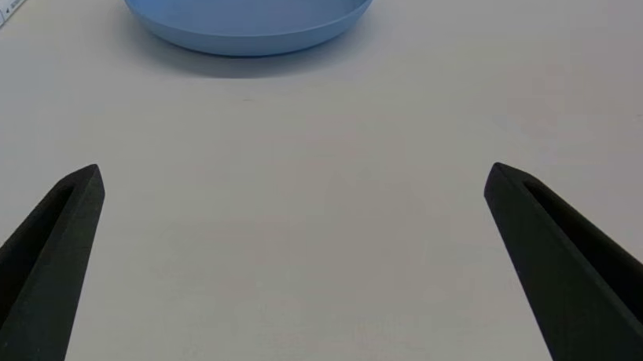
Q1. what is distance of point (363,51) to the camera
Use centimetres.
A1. 39.2 centimetres

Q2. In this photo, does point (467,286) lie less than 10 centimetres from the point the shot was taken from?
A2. No

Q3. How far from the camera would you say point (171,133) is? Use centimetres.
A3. 30.0 centimetres

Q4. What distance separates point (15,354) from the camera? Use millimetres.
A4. 68 millimetres

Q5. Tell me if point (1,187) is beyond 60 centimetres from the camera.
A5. No

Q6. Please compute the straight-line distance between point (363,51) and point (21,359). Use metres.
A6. 0.354 metres

